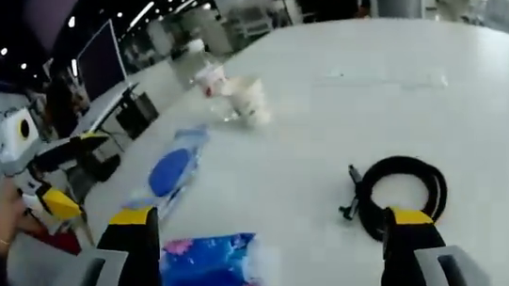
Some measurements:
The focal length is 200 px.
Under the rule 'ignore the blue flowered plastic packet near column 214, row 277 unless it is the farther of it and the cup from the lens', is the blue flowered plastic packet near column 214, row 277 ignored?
yes
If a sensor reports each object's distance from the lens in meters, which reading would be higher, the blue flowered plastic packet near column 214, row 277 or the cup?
the cup
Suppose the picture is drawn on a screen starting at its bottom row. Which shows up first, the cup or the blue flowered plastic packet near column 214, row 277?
the blue flowered plastic packet
